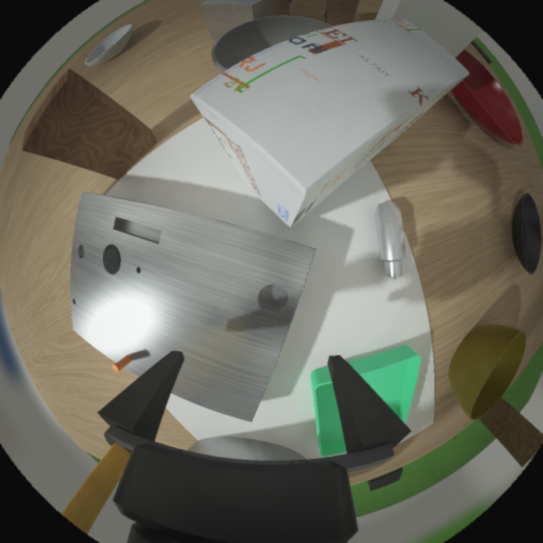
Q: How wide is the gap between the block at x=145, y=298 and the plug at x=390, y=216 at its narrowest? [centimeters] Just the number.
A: 4.7
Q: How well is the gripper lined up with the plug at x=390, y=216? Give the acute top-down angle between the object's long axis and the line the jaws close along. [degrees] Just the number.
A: 81
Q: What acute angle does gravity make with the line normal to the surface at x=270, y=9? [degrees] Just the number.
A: 90
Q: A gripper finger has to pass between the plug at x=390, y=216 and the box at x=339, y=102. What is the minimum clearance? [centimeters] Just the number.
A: 2.6
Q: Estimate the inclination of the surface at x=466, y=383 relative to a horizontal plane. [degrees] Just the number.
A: 82
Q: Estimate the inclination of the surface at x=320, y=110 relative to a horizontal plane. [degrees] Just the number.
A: 0
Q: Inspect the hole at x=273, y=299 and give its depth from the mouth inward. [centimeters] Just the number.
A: 0.6
